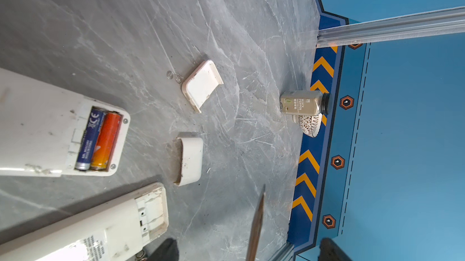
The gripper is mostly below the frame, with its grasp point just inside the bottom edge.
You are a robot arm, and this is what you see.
Q1. What's the fingertip-to-target distance if the target is the white remote control at pixel (39,134)?
A1. 14.2 cm

